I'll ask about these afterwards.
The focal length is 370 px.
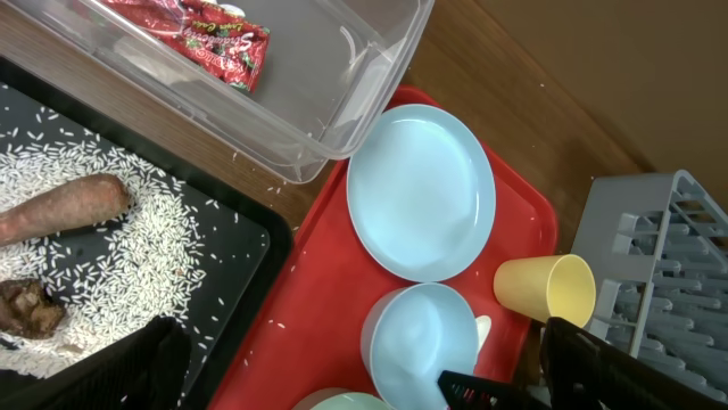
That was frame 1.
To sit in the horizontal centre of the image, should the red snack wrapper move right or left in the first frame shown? right
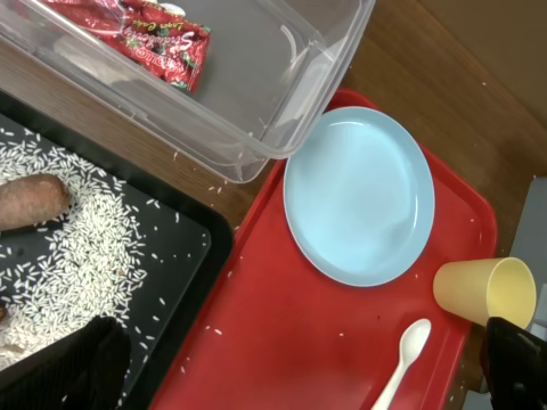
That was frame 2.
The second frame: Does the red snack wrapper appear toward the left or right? left
